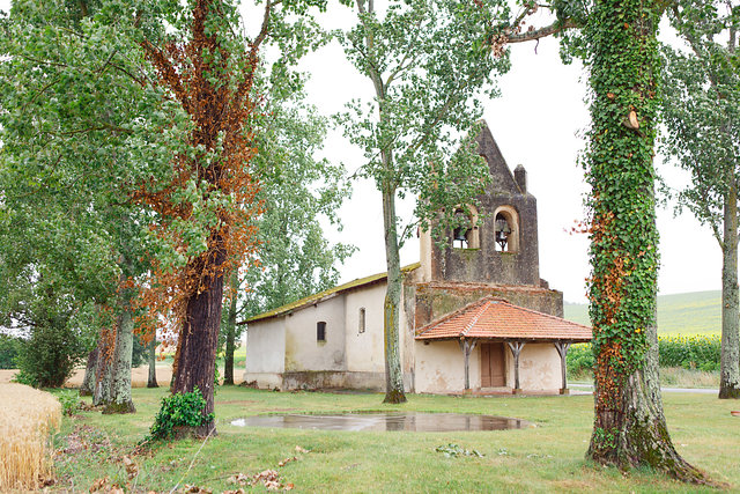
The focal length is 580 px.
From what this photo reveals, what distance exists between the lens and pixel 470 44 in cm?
1928

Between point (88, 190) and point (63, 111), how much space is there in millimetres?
6368

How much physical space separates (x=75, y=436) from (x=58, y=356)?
75.6 ft

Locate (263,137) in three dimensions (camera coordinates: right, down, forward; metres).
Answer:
(-2.12, -2.17, 11.45)

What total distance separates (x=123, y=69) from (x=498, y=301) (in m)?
19.8

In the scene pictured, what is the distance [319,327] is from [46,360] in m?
14.4

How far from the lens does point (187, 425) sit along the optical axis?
9.88 meters

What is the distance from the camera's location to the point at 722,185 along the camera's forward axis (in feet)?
63.2

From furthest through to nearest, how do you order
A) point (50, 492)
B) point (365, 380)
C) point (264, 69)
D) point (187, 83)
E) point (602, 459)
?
point (365, 380)
point (264, 69)
point (187, 83)
point (602, 459)
point (50, 492)

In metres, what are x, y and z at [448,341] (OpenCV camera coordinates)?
(3.42, 4.15, 25.31)

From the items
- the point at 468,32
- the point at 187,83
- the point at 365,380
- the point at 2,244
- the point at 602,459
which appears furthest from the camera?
the point at 365,380

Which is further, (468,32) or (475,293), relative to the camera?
(475,293)

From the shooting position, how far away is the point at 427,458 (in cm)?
807

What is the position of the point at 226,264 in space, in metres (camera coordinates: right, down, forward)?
(-2.61, 0.31, 10.48)

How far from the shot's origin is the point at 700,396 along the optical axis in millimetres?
21016

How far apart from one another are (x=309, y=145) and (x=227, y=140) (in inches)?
971

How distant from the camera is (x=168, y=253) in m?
8.96

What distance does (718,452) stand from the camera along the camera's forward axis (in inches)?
346

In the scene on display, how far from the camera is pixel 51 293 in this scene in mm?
27734

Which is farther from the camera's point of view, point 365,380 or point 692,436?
point 365,380

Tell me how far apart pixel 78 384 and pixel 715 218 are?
34.5 meters

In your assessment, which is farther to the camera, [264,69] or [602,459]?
[264,69]

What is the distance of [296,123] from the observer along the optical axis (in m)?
32.3
